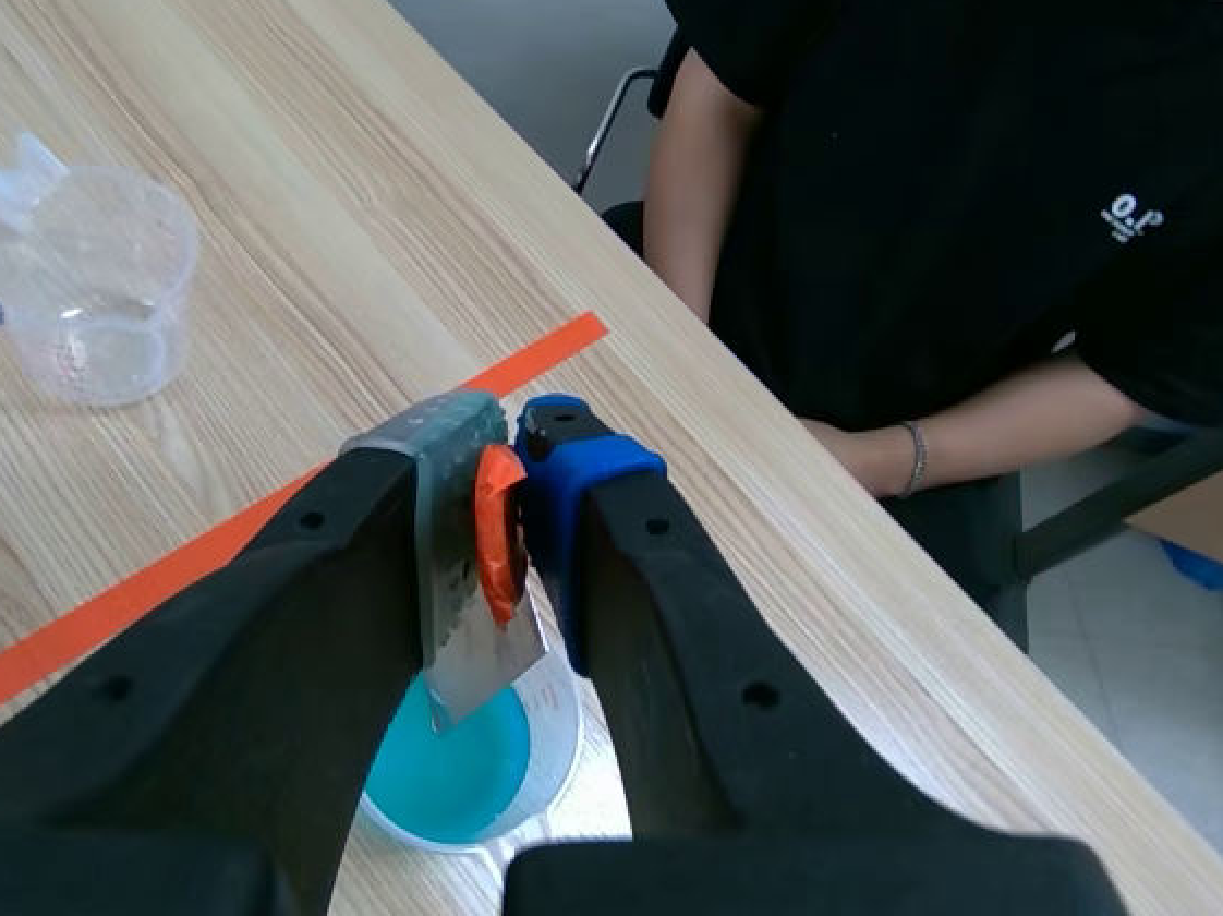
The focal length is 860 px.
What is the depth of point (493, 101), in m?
1.016
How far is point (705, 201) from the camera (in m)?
0.741
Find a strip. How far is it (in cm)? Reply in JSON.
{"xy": [40, 655], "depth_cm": 36.3}
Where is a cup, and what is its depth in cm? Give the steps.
Pixel: (83, 251)
Edge pixels: (55, 395), (91, 166)
Apparent size = sqrt((91 - 55)^2 + (395 - 166)^2) = 232 px
Actual size ≈ 11.3 cm
Distance = focal length * actual size / apparent size = 860 * 11.3 / 232 = 41.9 cm
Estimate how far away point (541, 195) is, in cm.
59.7
